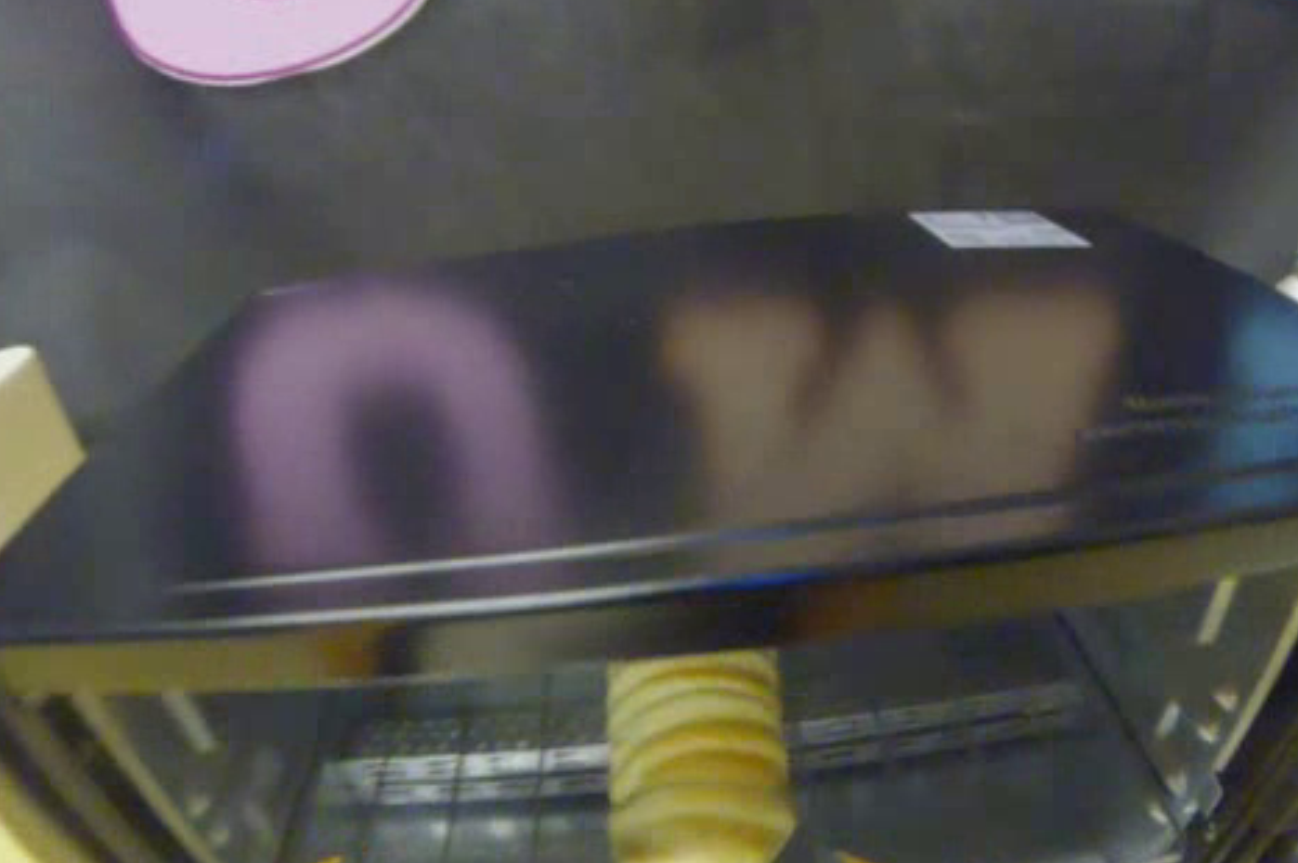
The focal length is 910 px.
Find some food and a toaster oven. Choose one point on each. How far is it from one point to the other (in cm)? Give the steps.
Food: at (703, 769), depth ~ 19.8 cm
Toaster oven: at (951, 449), depth ~ 13.7 cm
Gap across the image ~ 8.3 cm
Depth gap = 19.8 - 13.7 = 6.1 cm
Straight-line distance = sqrt(gap across the image**2 + depth gap**2) = sqrt(8.3**2 + 6.1**2) = 10.3 cm
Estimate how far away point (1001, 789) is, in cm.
26.4
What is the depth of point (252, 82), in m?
0.506
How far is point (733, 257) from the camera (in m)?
0.241
